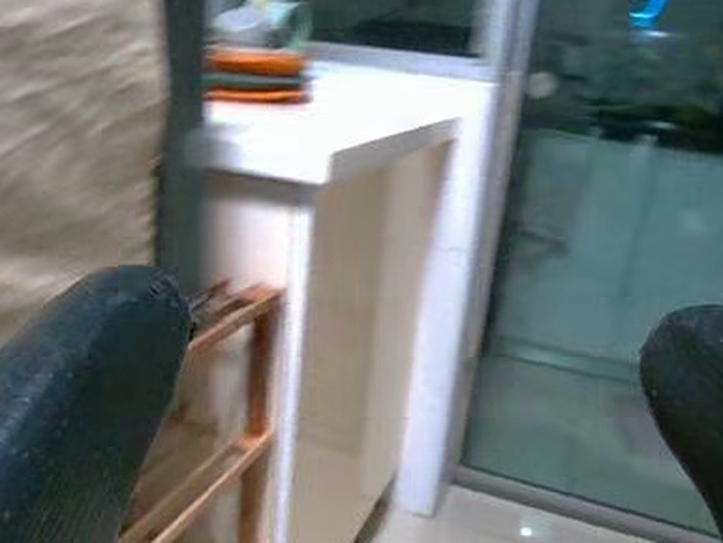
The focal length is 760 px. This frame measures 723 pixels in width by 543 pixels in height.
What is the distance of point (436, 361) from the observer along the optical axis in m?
1.235

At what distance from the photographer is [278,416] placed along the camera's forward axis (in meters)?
0.855

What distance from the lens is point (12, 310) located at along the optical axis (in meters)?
0.467

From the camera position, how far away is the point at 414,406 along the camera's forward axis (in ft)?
4.143

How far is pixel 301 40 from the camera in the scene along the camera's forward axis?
1.057 metres

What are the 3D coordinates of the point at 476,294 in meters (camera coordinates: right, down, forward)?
(0.183, 0.037, 1.240)

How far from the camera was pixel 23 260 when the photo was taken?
1.533ft

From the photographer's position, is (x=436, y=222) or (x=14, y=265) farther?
(x=436, y=222)

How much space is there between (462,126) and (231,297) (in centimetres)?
52.1

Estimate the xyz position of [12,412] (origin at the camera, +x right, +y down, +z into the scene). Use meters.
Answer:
(-0.028, 0.011, 0.061)

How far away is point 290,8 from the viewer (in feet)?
3.369

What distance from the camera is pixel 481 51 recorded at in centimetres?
117.3

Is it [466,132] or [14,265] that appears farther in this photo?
[466,132]

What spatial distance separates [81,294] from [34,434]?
0.031 m

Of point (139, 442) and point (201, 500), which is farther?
point (201, 500)

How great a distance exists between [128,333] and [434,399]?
120.2 cm

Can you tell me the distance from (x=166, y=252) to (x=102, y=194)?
0.097 meters

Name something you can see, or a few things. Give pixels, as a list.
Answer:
- white counter [322,138]
